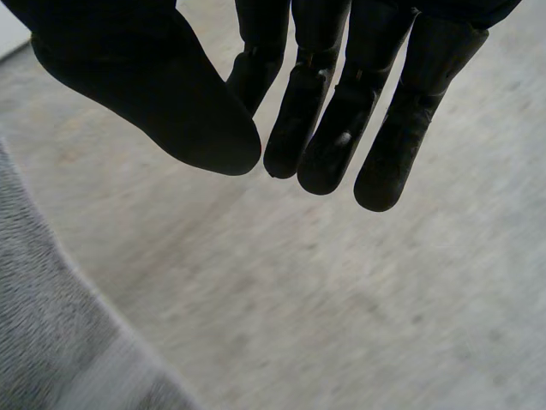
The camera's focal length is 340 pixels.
the surface at [141, 222] camera depth	56.3 cm
the surface at [141, 212] camera depth	57.0 cm
the surface at [495, 237] camera depth	52.7 cm
the surface at [399, 372] camera depth	46.1 cm
the surface at [300, 219] camera depth	55.3 cm
the surface at [381, 336] camera depth	47.9 cm
